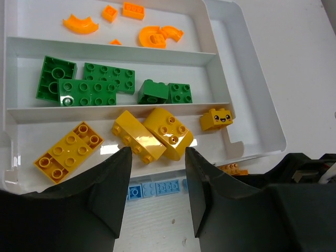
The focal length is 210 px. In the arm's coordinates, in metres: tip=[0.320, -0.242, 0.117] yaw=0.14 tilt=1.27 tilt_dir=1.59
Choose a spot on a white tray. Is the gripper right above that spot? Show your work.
White tray: at (257, 121)
Going straight down, the gripper lands at: (130, 172)
Offset right in the picture ~ 0.206 m
Offset up in the picture ~ 0.094 m
Picture right, in the arm's axes = (cos(yaw), sin(yaw)) = (cos(0.14), sin(0.14)) = (0.990, 0.140)
Picture up, in the arm's axes = (-sin(yaw), cos(yaw)) = (-0.140, 0.990)
Move = offset right * picture right + offset up * picture up = 0.206 * (0.990, 0.140) + 0.094 * (-0.140, 0.990) = (0.191, 0.122) m
Goal = tip + move = (0.320, -0.242) + (0.191, 0.122) = (0.511, -0.120) m
Length of the move = sqrt(0.191**2 + 0.122**2) = 0.227 m
Lined up (within 0.02 m)? 0.227 >= 0.02, so no
